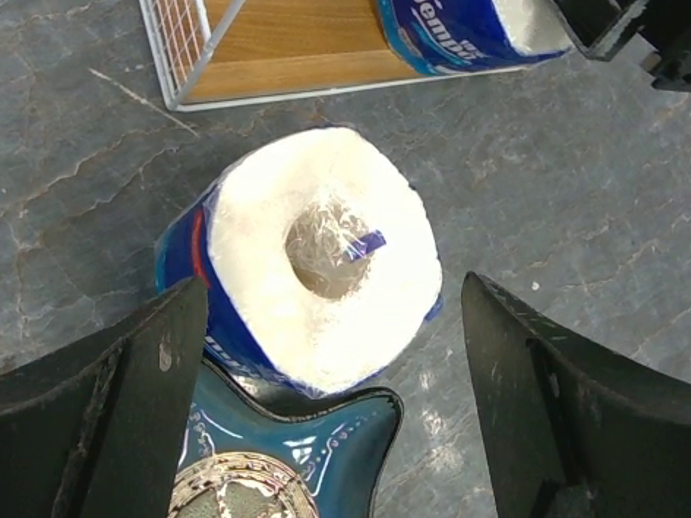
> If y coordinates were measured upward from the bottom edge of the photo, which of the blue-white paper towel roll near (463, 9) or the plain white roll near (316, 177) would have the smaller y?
the plain white roll
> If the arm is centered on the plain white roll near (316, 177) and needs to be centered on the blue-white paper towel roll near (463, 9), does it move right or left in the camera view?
right
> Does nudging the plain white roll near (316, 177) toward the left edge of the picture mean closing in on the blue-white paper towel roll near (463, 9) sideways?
no
